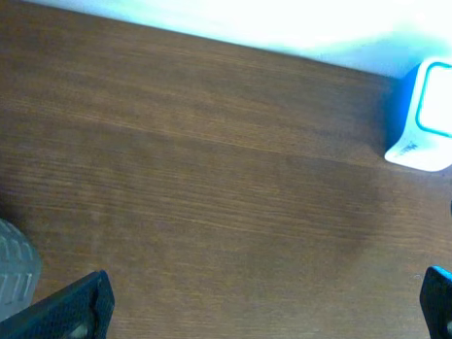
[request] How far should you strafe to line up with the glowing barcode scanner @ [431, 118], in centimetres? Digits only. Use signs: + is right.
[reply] 19.6
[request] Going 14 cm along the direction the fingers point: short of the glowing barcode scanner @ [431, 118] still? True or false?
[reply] True
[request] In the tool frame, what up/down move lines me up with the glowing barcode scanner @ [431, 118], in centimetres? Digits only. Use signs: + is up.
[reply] -3.3
